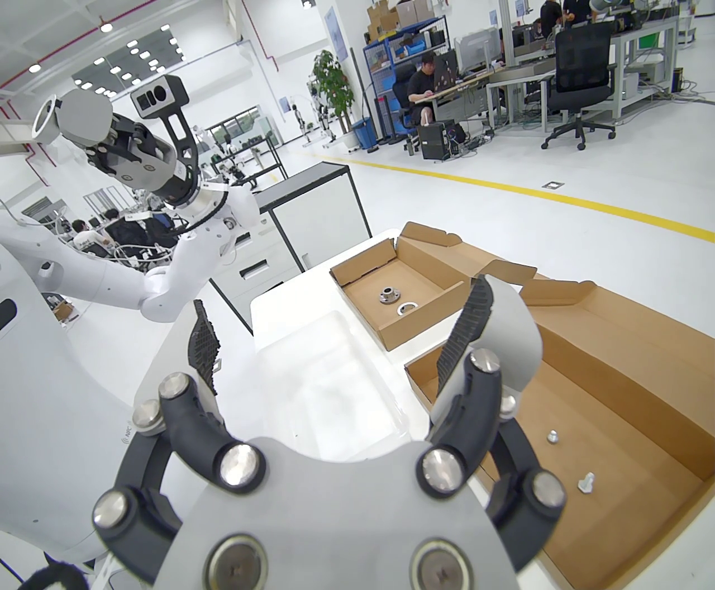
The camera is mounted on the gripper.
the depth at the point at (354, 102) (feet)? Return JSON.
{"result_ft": 16.3}
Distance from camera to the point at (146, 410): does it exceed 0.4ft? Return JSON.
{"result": false}
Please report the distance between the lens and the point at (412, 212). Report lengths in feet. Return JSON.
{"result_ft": 8.9}
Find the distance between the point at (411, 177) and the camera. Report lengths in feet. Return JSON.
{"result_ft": 11.4}
